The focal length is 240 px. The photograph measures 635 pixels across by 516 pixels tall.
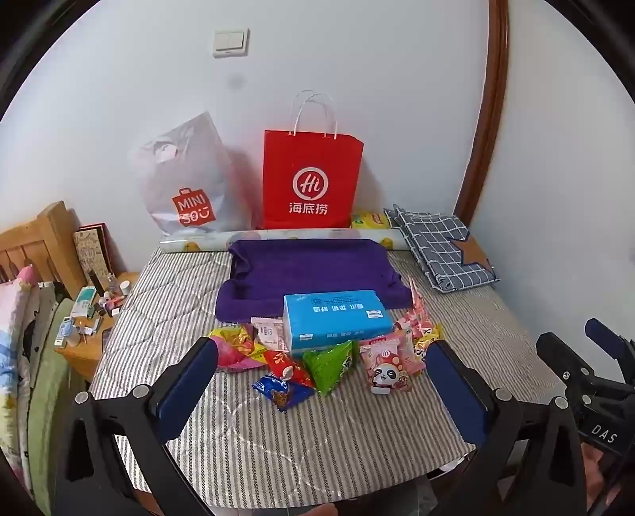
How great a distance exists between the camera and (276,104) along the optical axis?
1.663 ft

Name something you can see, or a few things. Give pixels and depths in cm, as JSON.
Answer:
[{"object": "striped bed", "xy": [318, 445], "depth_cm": 24.3}, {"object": "grey plastic bag", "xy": [187, 179], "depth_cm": 44.3}, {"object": "green packet", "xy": [331, 363], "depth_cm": 30.1}, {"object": "blue tissue box", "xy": [337, 322], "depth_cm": 34.4}, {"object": "red paper bag", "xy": [312, 183], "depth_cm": 55.8}, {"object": "panda packet", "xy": [387, 373], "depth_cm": 29.5}]

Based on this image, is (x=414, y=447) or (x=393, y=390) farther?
(x=393, y=390)

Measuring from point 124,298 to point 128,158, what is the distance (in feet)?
1.388

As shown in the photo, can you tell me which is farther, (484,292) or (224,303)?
(484,292)

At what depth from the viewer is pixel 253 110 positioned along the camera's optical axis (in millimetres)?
504

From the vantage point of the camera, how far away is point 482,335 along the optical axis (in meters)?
0.416

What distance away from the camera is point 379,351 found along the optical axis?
30.4cm

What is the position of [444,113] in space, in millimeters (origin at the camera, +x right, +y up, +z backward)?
(380, 486, -574)

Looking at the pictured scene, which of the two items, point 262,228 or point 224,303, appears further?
point 262,228

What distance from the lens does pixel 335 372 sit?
29.7cm

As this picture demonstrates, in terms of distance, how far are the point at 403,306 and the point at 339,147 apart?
14.79 inches

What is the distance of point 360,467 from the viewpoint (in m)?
0.220

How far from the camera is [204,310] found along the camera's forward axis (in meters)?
0.404

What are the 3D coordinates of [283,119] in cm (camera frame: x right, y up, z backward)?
(-9.8, 38.5, -53.6)

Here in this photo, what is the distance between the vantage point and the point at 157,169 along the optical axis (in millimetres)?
403

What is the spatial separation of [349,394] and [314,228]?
0.432 metres

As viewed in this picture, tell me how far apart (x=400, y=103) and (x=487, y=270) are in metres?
0.531
